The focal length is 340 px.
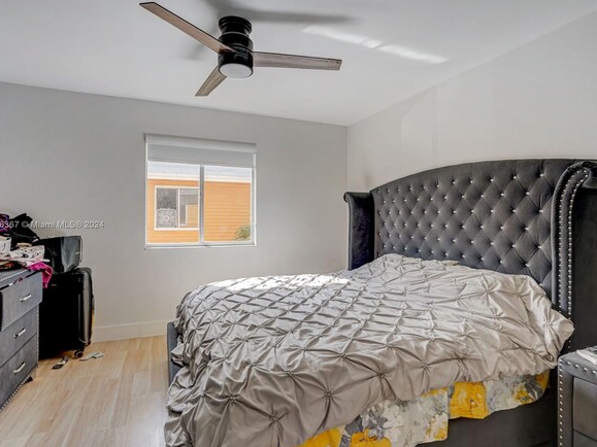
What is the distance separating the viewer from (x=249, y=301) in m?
2.20

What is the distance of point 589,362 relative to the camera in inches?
58.5

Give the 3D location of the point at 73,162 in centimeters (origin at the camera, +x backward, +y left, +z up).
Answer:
(-330, 219, 60)

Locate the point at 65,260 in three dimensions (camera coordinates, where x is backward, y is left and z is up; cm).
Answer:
(-297, 205, -32)

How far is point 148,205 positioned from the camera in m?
3.69

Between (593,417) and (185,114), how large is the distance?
12.9 feet

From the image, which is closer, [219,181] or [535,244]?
[535,244]

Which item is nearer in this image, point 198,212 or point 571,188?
point 571,188

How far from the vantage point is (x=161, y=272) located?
11.8 feet

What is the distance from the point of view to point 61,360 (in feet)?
9.52

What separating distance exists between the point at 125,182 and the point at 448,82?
10.6ft

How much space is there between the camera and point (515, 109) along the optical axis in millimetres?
2355

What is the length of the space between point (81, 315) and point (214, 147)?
2.09 metres

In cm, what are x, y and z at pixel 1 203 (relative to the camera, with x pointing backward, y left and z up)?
(-307, 269, 18)

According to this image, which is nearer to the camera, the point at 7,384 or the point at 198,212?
the point at 7,384

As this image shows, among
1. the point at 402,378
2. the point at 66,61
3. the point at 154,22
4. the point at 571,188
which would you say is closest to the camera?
the point at 402,378

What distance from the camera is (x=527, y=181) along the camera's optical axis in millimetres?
2132

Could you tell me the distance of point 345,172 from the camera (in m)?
4.45

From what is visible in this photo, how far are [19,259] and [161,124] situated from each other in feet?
6.02

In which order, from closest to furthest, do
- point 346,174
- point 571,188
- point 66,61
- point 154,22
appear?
point 571,188
point 154,22
point 66,61
point 346,174

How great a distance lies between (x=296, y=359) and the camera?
4.32ft

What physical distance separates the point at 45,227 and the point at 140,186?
91 centimetres

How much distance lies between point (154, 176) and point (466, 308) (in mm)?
3250
